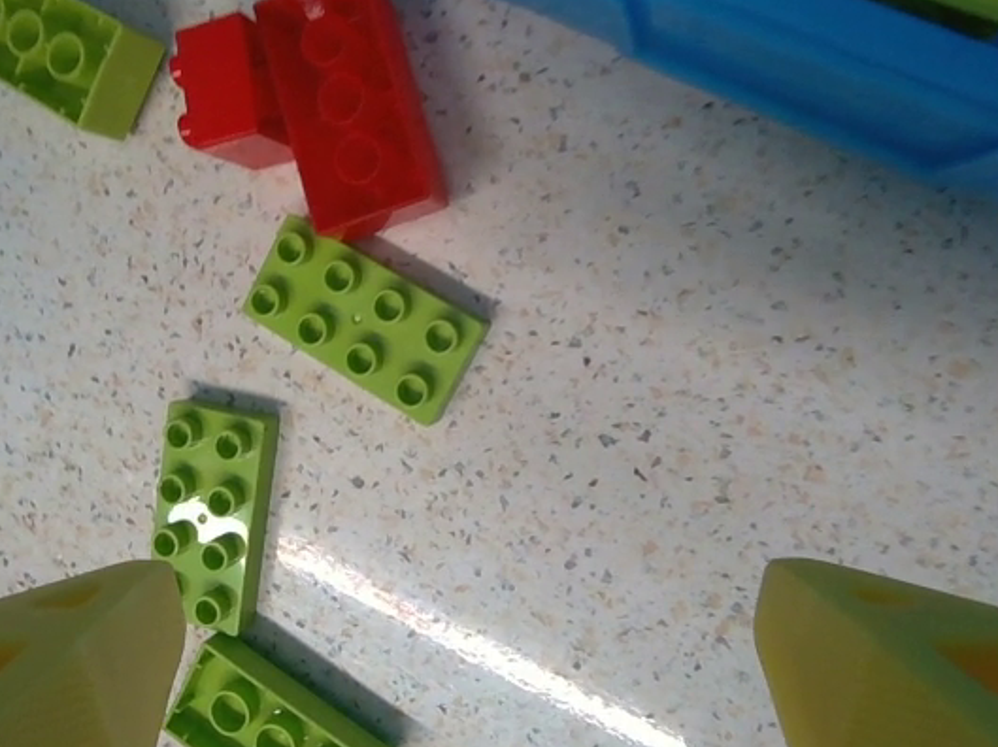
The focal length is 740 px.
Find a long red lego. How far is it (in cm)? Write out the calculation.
Location: (349, 99)
Endpoints: (285, 118), (413, 81)
Apparent size = √((413 − 285)² + (118 − 81)²) = 133 px
Physical size ≈ 3.4 cm
Distance = focal length × physical size ÷ apparent size = 740 × 3.4 ÷ 133 = 18.9 cm
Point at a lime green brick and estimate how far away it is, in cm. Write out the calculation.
Location: (219, 451)
Endpoints: (198, 623), (224, 408)
Apparent size = √((224 − 198)² + (623 − 408)²) = 217 px
Physical size ≈ 6.3 cm
Distance = focal length × physical size ÷ apparent size = 740 × 6.3 ÷ 217 = 21.5 cm
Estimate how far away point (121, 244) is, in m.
0.229
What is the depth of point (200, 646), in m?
0.224
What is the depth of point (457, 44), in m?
0.200
